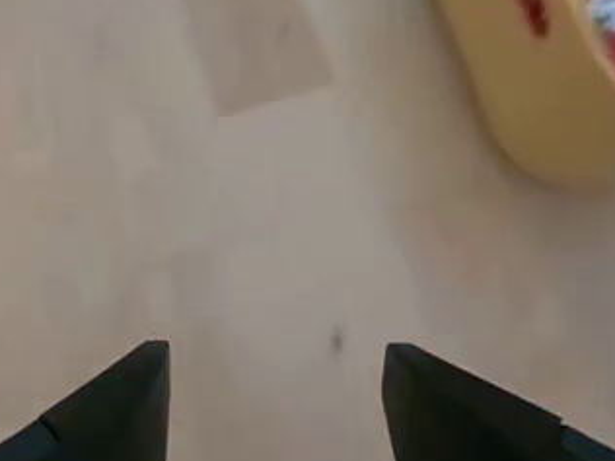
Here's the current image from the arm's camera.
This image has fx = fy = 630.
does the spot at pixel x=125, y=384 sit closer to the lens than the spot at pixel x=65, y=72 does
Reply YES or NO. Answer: YES
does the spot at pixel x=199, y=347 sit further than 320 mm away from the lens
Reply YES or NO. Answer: NO
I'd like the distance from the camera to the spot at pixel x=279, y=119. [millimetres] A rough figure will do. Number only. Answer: 242
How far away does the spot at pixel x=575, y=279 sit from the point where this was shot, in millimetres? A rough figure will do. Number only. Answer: 250
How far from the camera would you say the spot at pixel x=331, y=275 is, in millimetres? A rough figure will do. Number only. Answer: 232
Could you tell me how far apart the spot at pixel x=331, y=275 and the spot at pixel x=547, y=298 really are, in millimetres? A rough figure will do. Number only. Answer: 81
